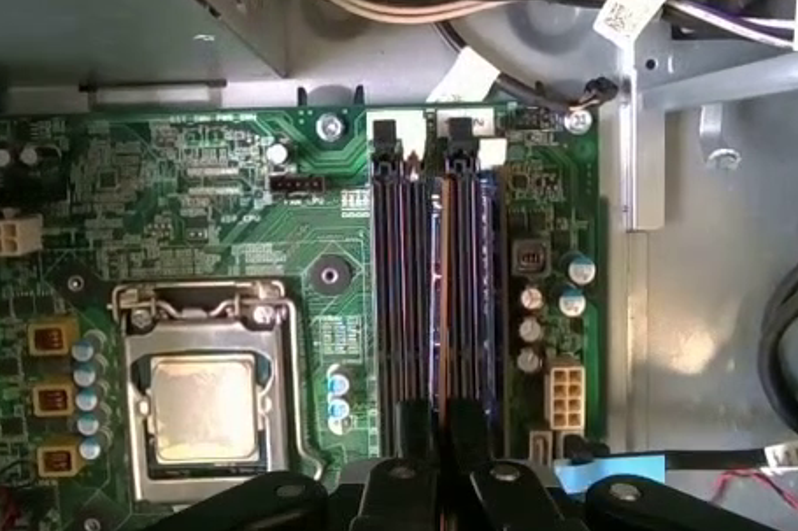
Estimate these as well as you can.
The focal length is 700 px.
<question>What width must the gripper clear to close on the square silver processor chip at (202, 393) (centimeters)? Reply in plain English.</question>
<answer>The real-world width of the square silver processor chip at (202, 393) is close to 3 cm.</answer>
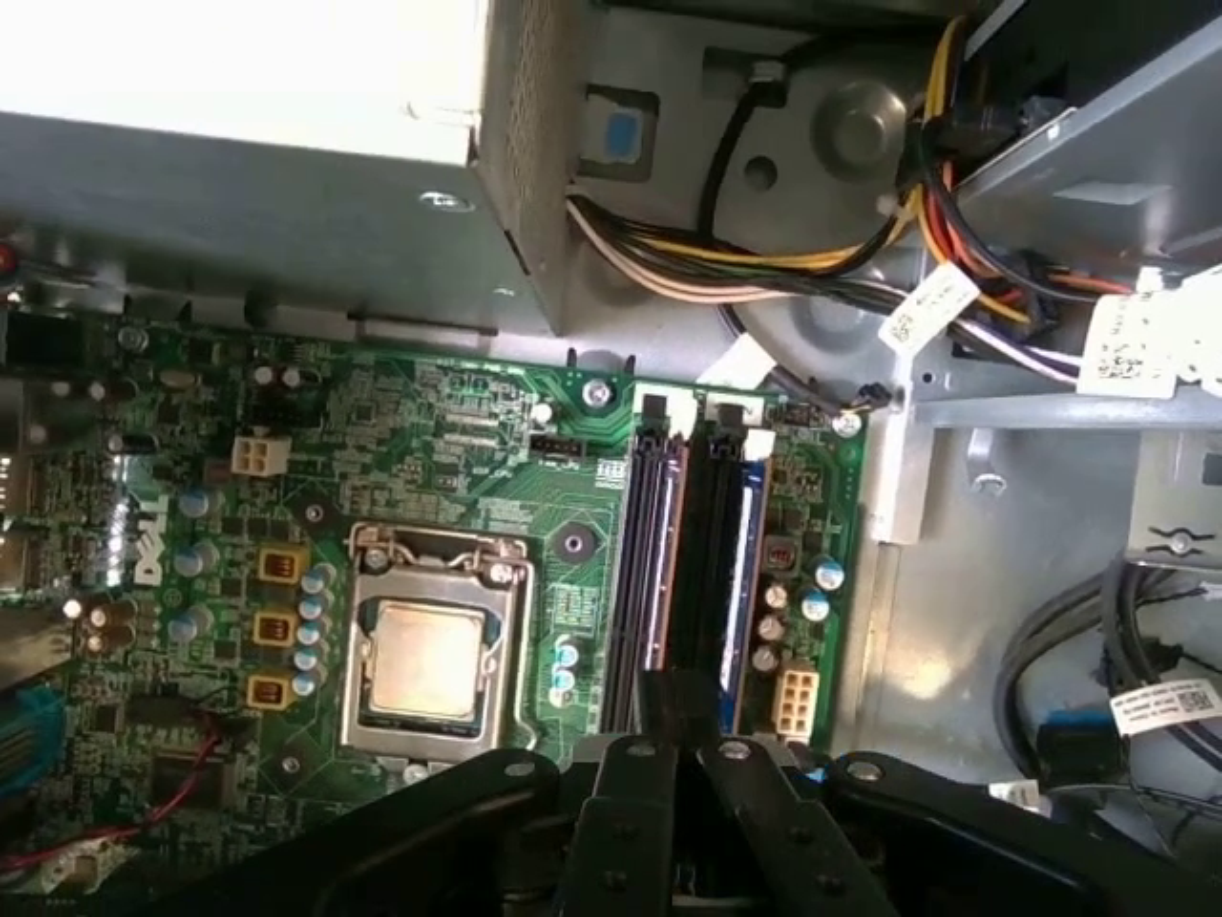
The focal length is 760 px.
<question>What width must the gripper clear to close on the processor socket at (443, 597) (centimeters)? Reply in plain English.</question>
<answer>The real-world width of the processor socket at (443, 597) is close to 5 cm.</answer>
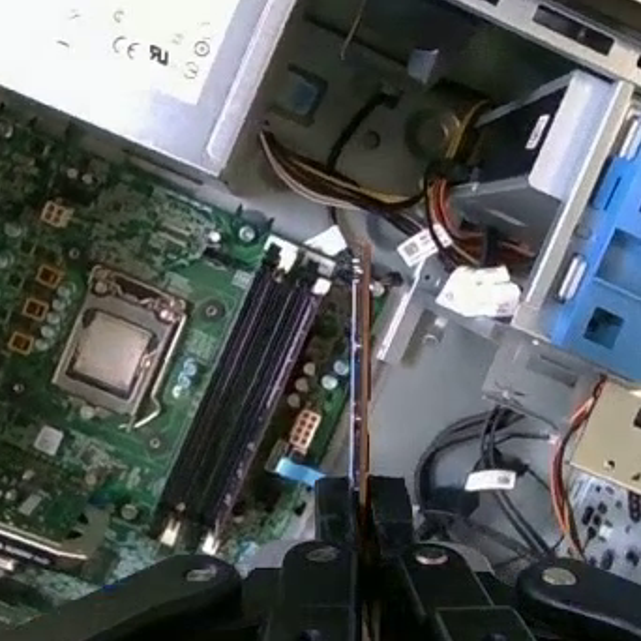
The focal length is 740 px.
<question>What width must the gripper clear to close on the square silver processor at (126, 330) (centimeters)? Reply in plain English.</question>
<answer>The real-world width of the square silver processor at (126, 330) is close to 5 cm.</answer>
